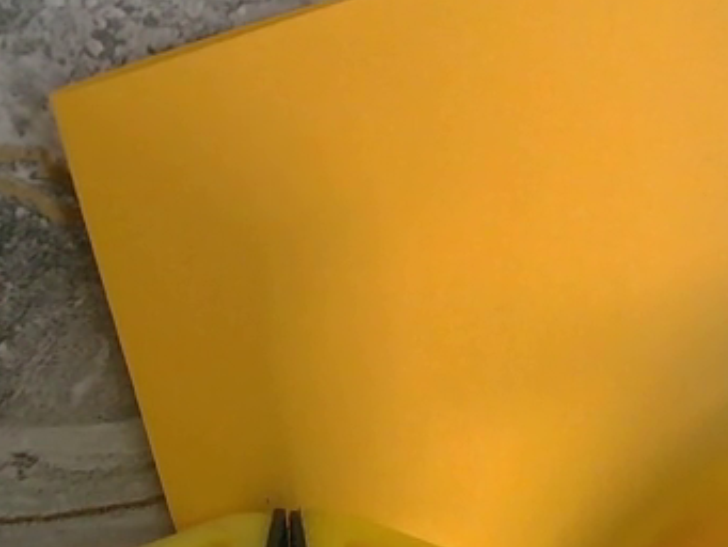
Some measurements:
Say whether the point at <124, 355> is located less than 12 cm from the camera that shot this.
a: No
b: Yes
b: Yes
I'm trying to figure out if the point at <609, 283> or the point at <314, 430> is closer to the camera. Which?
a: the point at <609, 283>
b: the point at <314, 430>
b: the point at <314, 430>
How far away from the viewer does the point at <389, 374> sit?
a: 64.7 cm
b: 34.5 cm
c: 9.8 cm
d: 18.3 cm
c: 9.8 cm
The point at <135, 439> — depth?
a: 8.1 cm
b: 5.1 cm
a: 8.1 cm
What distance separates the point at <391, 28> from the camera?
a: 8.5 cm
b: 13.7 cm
a: 8.5 cm
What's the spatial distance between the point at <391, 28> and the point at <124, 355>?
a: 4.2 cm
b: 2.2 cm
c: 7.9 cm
a: 4.2 cm
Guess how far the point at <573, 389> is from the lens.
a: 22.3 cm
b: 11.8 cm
b: 11.8 cm
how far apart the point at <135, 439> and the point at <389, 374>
3.1 cm
